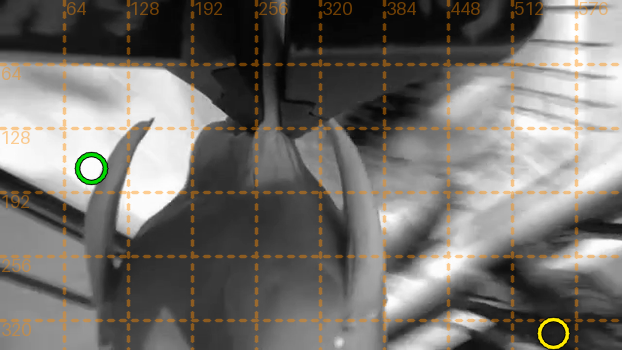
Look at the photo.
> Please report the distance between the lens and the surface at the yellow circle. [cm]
~49.1 centimetres.
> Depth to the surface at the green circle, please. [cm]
~31.8 centimetres.
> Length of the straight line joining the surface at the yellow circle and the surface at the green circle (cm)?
~67.8 centimetres.
